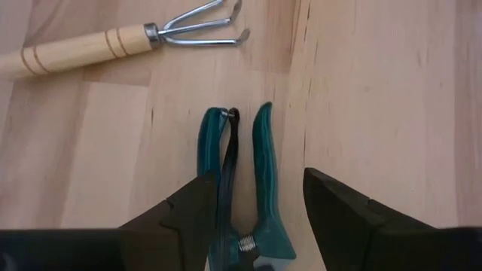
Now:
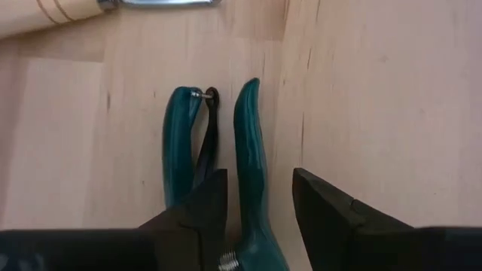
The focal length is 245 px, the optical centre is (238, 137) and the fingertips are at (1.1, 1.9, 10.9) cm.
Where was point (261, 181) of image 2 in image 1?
[273, 179]
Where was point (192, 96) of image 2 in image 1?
[221, 114]
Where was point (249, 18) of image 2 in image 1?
[263, 56]
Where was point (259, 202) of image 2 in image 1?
[270, 195]
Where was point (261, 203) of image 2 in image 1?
[271, 196]
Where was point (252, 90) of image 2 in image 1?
[267, 111]
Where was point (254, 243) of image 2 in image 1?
[267, 229]
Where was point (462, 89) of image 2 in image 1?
[426, 113]
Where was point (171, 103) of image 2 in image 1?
[205, 119]
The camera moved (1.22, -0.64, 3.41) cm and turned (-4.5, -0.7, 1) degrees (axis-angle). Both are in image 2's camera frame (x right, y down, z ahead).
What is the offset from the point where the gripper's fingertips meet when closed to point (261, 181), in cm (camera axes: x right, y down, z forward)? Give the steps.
Same point in image 1: (273, 179)
Lens distortion: small
Without the rotation = (273, 179) rotated by (4.5, 0.7, -1) degrees = (276, 159)
Shift in y = 159 - 181 = -22 px
Pixels from centre = 159 - 137 = 22 px
Depth = (focal length * move down - pixels from centre * move ahead) / shift = (245 * (-0.64) - 22 * 3.41) / (-22) = (-156.8 - 75.02) / (-22) = -231.82 / (-22) = 10.5 cm
Right of the camera = (x - centre x) * depth / focal length = (261 - 238) * 10.5 / 245 = 1.0 cm
Down from the camera = (y - centre y) * depth / focal length = (181 - 137) * 10.5 / 245 = 1.9 cm
From the fingertips = (right, down, depth) - fingertips = (1.0, 1.9, 10.5) - (1.1, 1.9, 10.9) = (-0.1, 0.0, -0.4) cm
Between the fingers? yes
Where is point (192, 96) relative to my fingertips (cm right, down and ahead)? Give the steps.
Same point in image 1: (221, 114)
Lens distortion: small
Without the rotation = (221, 114) rotated by (4.5, 0.7, -1) degrees = (223, 95)
Shift in x = 223 - 192 = 31 px
Pixels from centre = 223 - 238 = -15 px
Depth = (focal length * move right - pixels from centre * move ahead) / shift = (245 * 1.22 - (-15) * 3.41) / 31 = (298.9 - (-51.15)) / 31 = 350.05 / 31 = 11.3 cm
Right of the camera = (x - centre x) * depth / focal length = (192 - 238) * 11.3 / 245 = -2.1 cm
Down from the camera = (y - centre y) * depth / focal length = (96 - 137) * 11.3 / 245 = -1.9 cm
From the fingertips = (right, down, depth) - fingertips = (-2.1, -1.9, 11.3) - (1.1, 1.9, 10.9) = (-3.2, -3.8, 0.4) cm
Between the fingers? no
